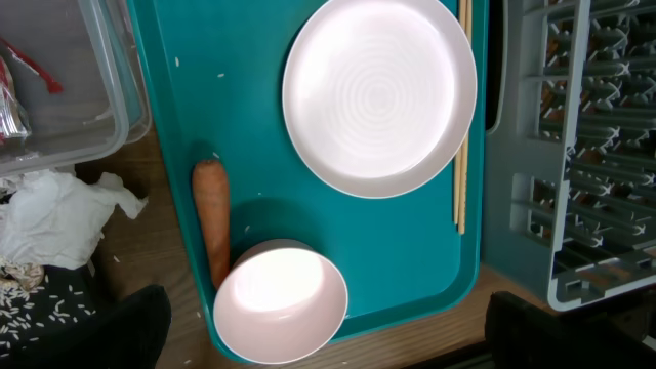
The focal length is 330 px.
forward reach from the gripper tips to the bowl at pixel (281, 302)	0.18 metres.
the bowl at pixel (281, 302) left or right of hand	Left.
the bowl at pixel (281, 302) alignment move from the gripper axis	0.05 metres to the left, then 0.18 metres down.
